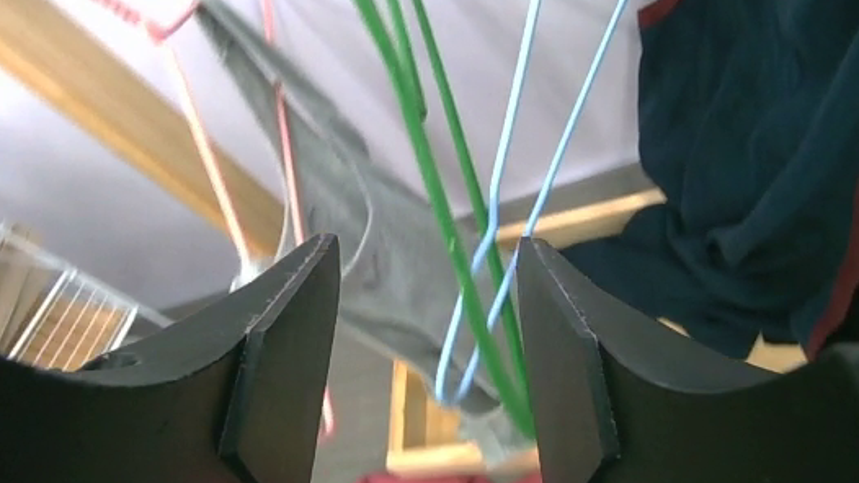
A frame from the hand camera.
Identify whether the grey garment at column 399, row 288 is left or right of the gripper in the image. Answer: Left.
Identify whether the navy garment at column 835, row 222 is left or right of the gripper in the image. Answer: Right.
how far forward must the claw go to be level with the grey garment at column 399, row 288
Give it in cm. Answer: 14.2cm.
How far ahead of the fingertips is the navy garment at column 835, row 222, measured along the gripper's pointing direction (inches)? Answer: 4.5in.
